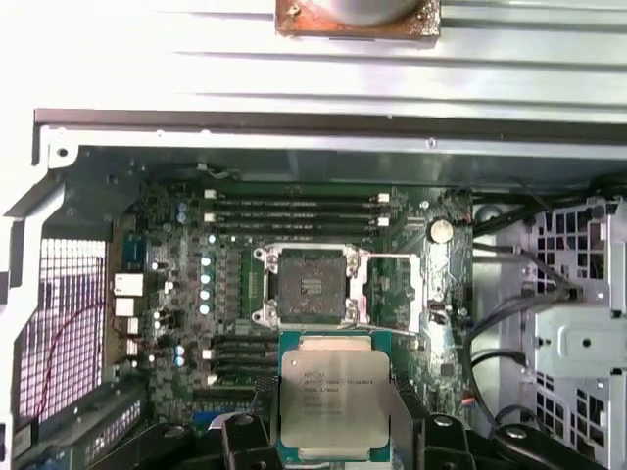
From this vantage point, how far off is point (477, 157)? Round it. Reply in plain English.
Point (477, 157) sits about 21 cm away.
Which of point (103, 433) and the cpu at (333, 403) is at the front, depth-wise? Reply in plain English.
The cpu at (333, 403).
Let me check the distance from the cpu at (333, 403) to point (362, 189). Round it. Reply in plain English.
approx 22 cm
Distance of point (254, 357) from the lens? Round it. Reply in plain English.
34 cm.
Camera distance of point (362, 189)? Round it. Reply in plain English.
That's 35 cm.
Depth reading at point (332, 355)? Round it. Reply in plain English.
I'd say 15 cm.
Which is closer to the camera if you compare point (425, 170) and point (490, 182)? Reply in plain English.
The nearer one is point (425, 170).
